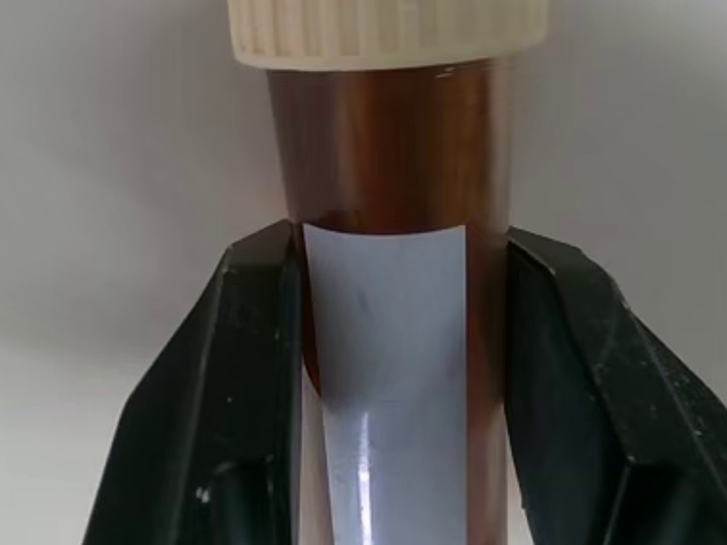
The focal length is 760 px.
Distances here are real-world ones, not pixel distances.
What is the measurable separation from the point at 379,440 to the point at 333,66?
0.143 ft

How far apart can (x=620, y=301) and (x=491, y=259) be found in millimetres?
15

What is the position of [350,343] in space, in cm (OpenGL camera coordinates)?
(-0.2, -0.8, -8.7)

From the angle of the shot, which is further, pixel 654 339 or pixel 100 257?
pixel 100 257

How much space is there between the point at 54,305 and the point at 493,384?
0.061 metres

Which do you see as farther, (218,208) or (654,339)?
(218,208)

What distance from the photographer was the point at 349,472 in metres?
0.095

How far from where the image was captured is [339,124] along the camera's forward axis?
7.8 cm

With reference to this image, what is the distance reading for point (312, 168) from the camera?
83 millimetres

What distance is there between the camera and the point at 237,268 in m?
0.084

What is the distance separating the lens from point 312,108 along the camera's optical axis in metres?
0.080

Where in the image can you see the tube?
(393,170)

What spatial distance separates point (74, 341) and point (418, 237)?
0.184ft

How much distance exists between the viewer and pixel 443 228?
8.1cm

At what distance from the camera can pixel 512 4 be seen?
0.244 ft

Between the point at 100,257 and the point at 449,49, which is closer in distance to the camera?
the point at 449,49

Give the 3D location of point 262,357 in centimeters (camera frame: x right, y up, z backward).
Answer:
(-1.0, -0.8, -7.1)

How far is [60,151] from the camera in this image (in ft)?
0.317
